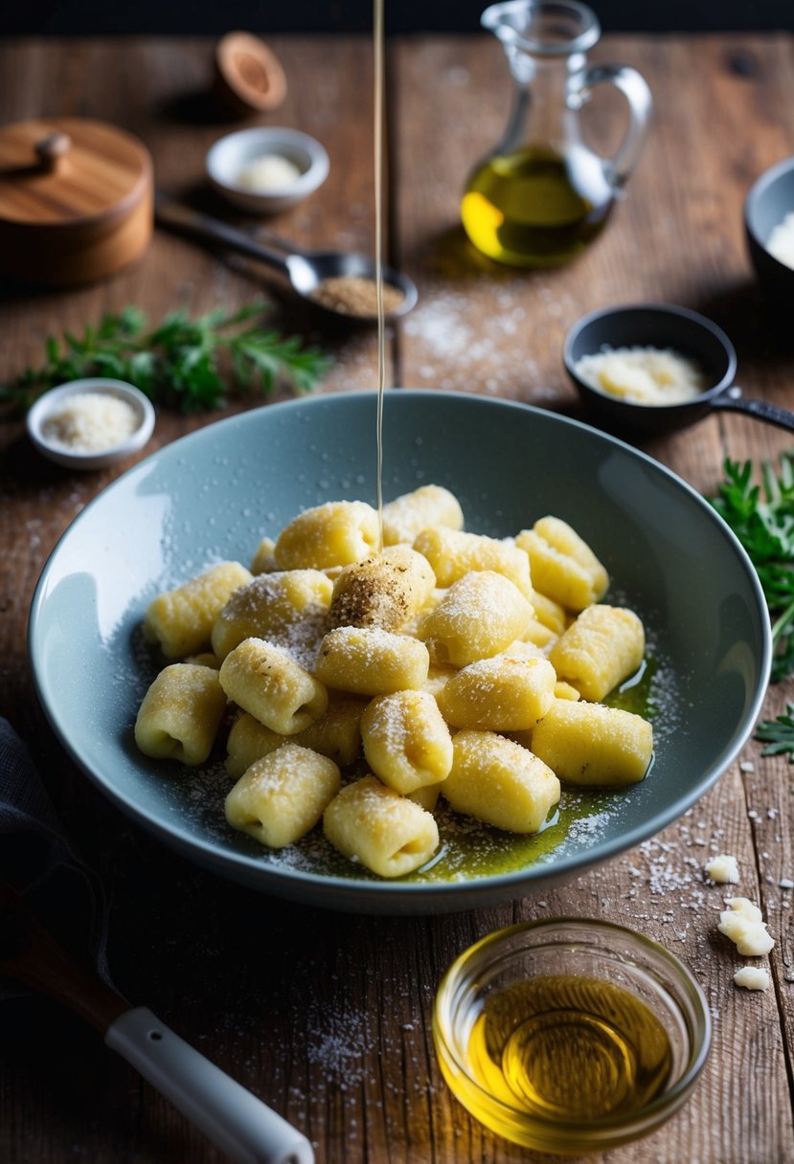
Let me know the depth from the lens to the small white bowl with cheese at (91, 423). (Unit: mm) 856 mm
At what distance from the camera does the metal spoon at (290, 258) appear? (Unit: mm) 957 mm
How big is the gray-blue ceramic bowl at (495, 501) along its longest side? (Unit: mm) 272 mm
